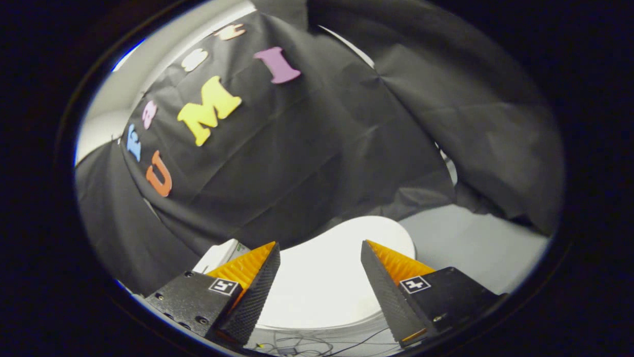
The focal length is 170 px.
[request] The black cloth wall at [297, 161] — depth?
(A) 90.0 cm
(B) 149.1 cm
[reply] A
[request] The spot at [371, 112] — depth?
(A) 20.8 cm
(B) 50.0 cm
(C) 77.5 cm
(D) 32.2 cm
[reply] C
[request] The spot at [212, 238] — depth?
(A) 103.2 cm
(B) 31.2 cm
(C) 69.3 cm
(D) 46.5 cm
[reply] A
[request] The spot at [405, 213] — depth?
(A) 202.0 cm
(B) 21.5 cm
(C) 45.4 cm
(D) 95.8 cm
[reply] D
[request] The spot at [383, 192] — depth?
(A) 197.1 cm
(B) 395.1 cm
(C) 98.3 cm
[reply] C
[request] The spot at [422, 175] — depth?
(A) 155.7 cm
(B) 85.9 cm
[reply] B
